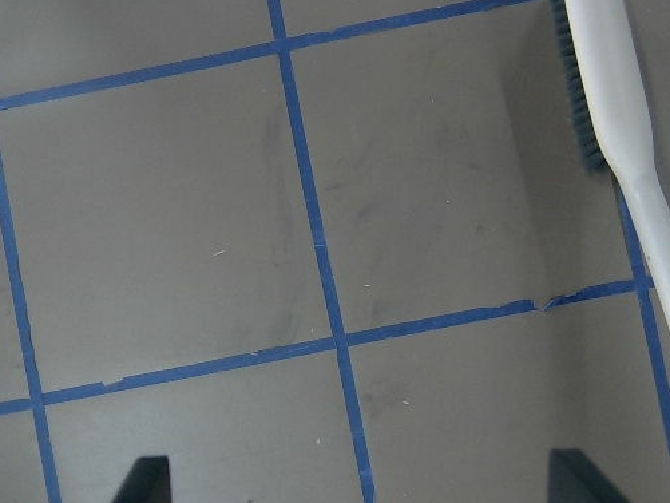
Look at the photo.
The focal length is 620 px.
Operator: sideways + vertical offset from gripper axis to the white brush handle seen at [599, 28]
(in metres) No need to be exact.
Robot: Move the gripper 0.19m right and 0.18m up.
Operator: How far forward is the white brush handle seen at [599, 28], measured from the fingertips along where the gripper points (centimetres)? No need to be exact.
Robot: Around 29cm forward.
